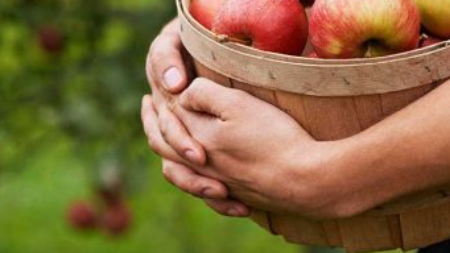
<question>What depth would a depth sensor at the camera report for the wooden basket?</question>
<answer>44.3 inches.</answer>
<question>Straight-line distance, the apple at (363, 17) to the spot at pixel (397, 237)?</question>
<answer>6.9 inches.</answer>
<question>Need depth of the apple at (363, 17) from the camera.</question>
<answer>45.0 inches.</answer>
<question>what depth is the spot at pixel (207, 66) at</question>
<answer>46.7 inches.</answer>
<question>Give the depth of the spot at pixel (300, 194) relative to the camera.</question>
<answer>44.1 inches.</answer>
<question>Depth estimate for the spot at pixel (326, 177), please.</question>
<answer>43.9 inches.</answer>
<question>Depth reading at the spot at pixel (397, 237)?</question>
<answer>47.4 inches.</answer>
